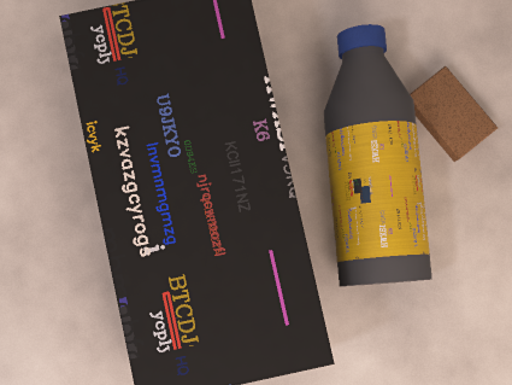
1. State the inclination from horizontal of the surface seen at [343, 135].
49 degrees
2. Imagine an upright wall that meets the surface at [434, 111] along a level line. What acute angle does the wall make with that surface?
90 degrees
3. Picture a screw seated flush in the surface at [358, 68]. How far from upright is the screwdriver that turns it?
36 degrees
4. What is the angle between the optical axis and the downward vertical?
10 degrees
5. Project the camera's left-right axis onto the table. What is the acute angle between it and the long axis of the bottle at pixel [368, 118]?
85 degrees
